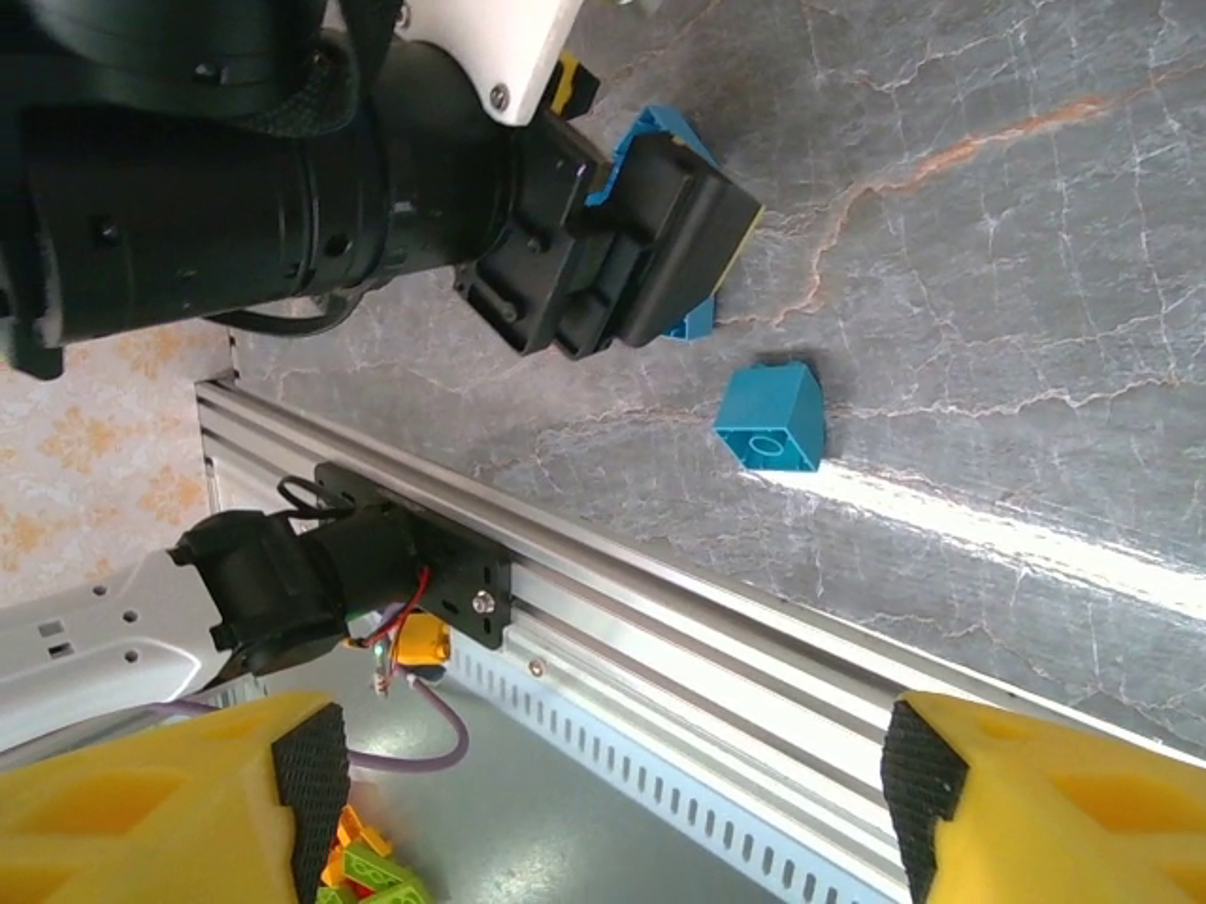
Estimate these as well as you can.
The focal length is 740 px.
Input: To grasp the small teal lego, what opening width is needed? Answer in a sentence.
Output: The small teal lego is approximately 0.040m in width.
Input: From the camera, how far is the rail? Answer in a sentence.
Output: The scene depth at the rail is 0.334m.
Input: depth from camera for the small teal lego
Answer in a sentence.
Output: Looking through the camera, the small teal lego is about 0.268m away.
